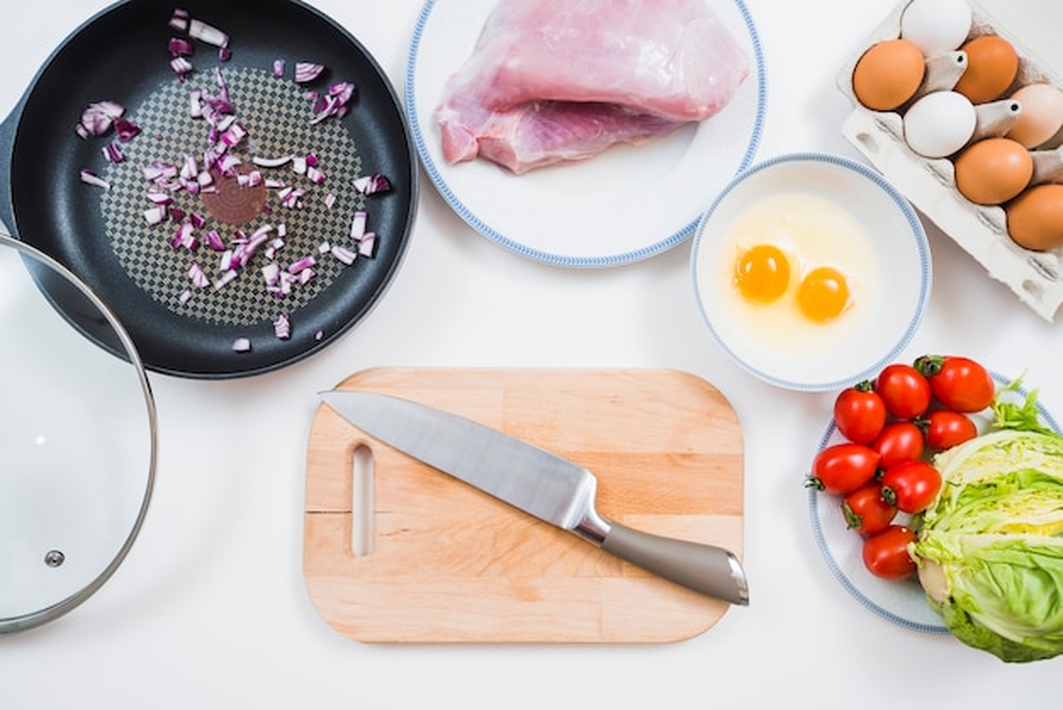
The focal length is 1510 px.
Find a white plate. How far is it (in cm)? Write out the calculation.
Location: (853, 564)
Edge pixels: (856, 598), (995, 374)
Apparent size = √((995 − 856)² + (598 − 374)²) = 264 px
Real size ≈ 18.0 cm
Depth = focal length × real size ÷ apparent size = 1510 × 18.0 ÷ 264 = 103.0 cm
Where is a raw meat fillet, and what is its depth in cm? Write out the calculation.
Location: (554, 133)
Edge pixels: (450, 145), (683, 121)
Apparent size = √((683 − 450)² + (145 − 121)²) = 234 px
Real size ≈ 16.1 cm
Depth = focal length × real size ÷ apparent size = 1510 × 16.1 ÷ 234 = 103.9 cm
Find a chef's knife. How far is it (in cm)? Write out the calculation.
Location: (535, 486)
Edge pixels: (321, 394), (746, 591)
Apparent size = √((746 − 321)² + (591 − 394)²) = 468 px
Real size ≈ 31.8 cm
Depth = focal length × real size ÷ apparent size = 1510 × 31.8 ÷ 468 = 102.6 cm
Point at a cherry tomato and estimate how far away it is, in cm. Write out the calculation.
Location: (958, 383)
Edge pixels: (916, 360), (992, 400)
Apparent size = √((992 − 916)² + (400 − 360)²) = 86 px
Real size ≈ 5.8 cm
Depth = focal length × real size ÷ apparent size = 1510 × 5.8 ÷ 86 = 101.8 cm
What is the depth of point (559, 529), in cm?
103.6
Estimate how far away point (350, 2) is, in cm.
107.4
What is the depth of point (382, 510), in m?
1.043
